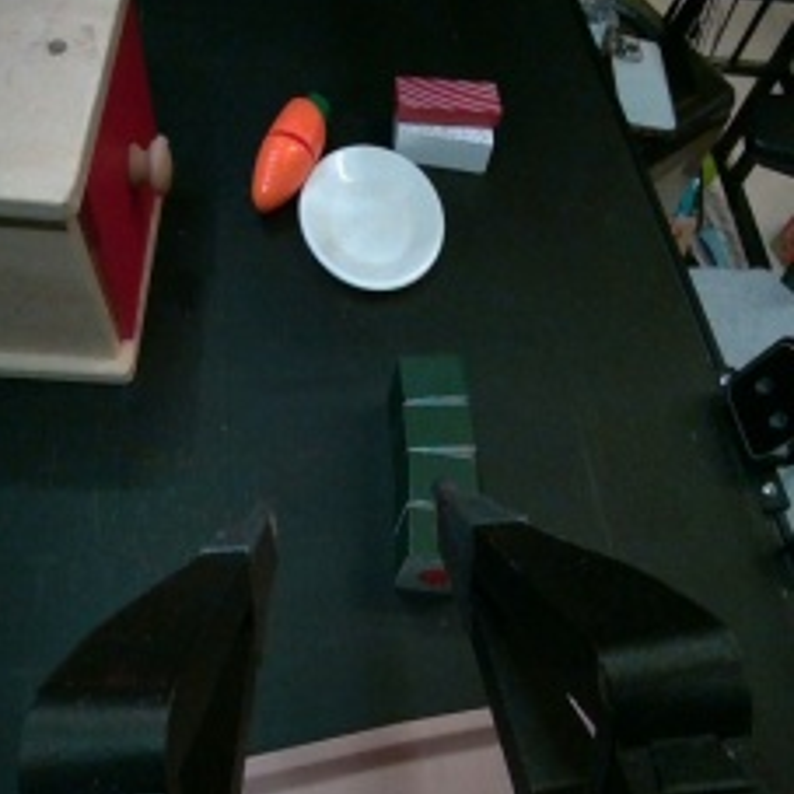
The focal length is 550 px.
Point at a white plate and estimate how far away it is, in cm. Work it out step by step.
Position in the image: (369, 218)
Edge pixels: (302, 218), (442, 218)
Size in the image = 442 - 302 = 140 px
Physical size ≈ 10.3 cm
Depth = focal length * physical size / size in the image = 550 * 10.3 / 140 = 40.5 cm
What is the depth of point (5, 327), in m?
0.30
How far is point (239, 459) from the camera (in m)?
0.32
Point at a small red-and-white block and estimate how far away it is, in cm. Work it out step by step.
Position in the image: (445, 124)
Edge pixels: (397, 121), (495, 128)
Size in the image = sqrt((495 - 397)^2 + (128 - 121)^2) = 98 px
Physical size ≈ 7.8 cm
Depth = focal length * physical size / size in the image = 550 * 7.8 / 98 = 43.8 cm
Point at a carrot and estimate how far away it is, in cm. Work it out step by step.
Position in the image: (292, 148)
Edge pixels: (260, 211), (316, 98)
Size in the image = sqrt((316 - 260)^2 + (211 - 98)^2) = 126 px
Physical size ≈ 8.7 cm
Depth = focal length * physical size / size in the image = 550 * 8.7 / 126 = 38.0 cm
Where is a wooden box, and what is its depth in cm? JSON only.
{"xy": [36, 169], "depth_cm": 24.1}
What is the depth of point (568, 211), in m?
0.43
